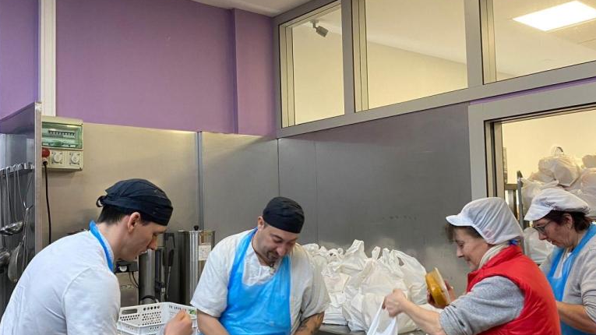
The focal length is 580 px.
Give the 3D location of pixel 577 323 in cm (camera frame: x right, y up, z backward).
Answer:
(100, -56, -203)

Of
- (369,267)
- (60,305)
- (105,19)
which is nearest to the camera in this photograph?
(60,305)

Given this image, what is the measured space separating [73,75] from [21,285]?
8.06 ft

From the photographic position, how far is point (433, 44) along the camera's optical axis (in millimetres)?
4320

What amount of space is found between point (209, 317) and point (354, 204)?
6.07 ft

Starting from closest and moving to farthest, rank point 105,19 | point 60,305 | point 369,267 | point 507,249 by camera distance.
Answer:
1. point 60,305
2. point 507,249
3. point 369,267
4. point 105,19

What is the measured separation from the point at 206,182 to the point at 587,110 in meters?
2.41

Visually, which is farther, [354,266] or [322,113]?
[322,113]

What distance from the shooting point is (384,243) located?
371cm

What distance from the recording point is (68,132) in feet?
11.1

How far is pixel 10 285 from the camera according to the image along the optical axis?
313cm

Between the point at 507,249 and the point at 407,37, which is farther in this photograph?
the point at 407,37

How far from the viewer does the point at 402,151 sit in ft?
11.8

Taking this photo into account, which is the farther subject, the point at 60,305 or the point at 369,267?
the point at 369,267

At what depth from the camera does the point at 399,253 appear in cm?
333

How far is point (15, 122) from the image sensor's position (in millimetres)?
3153

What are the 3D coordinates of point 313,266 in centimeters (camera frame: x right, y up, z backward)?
(7, -42, -242)

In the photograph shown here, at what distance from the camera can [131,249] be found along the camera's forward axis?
64.6 inches

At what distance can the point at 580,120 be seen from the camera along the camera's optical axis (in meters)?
4.58

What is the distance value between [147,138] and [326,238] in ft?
4.71

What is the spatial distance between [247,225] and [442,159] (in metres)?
1.53

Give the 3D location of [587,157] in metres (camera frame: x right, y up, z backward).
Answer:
(1.65, 0.05, -3.29)

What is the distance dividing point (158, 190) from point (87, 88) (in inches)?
95.8
